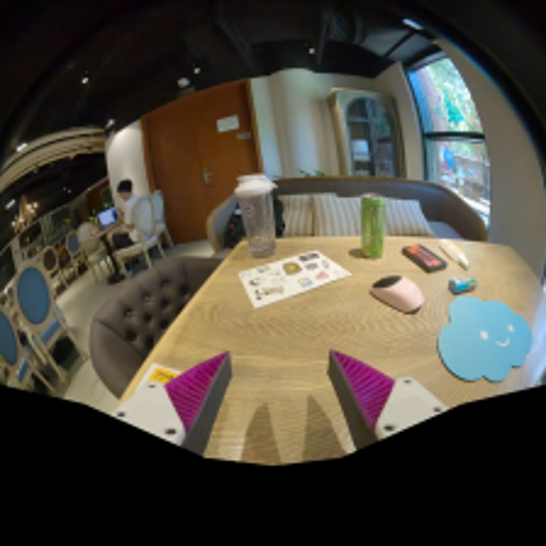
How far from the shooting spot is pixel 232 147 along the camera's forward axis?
267.5 cm

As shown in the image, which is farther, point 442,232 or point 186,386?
point 442,232

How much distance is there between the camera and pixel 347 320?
12.45 inches

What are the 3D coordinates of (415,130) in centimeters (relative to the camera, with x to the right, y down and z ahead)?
(161.9, -161.8, 155.8)

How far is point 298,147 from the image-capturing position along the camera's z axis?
8.130 ft

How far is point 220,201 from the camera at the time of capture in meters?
3.036

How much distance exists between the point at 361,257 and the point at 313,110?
9.128 feet

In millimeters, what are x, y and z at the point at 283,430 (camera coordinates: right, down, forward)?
(11, 168, 180)

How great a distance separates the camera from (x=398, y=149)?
203.7 centimetres

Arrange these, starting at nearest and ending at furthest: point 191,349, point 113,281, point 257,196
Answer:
1. point 191,349
2. point 257,196
3. point 113,281

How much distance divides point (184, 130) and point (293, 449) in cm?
366.7

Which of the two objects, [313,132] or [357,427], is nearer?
[357,427]

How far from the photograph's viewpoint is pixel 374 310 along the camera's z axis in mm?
323

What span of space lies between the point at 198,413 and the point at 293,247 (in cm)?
54.5

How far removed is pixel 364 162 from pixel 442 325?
2.517 meters

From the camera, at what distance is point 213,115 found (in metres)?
2.451

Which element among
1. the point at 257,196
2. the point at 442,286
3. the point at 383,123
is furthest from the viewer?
the point at 383,123

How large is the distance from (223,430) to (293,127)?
3.058 m

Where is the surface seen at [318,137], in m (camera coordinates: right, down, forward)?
(0.599, -1.805, 2.398)

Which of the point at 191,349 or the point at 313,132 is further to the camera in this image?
the point at 313,132

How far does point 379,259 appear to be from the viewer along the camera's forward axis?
47.1 cm

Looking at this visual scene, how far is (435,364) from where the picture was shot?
0.201 metres

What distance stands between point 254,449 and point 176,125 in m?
3.759
